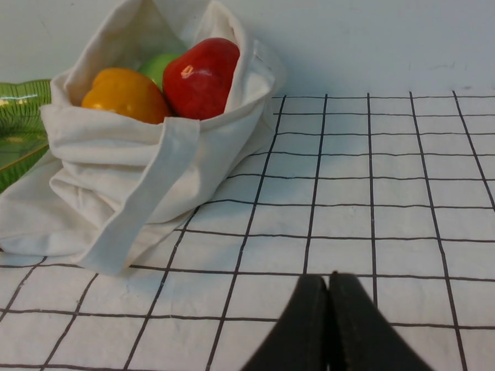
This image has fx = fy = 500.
What's the minimum gripper opening that fits around the bag near (x=113, y=156)? Round it.
17 cm

What does the bag near (x=113, y=156) measure lengthwise? Round it.
25 cm

In the actual world, the flat cloth strap near (x=140, y=200) is how far from the bag near (x=113, y=156)? Round it.
8 cm

What depth does the camera see the bag near (x=113, y=156) at? Round it.
37 cm

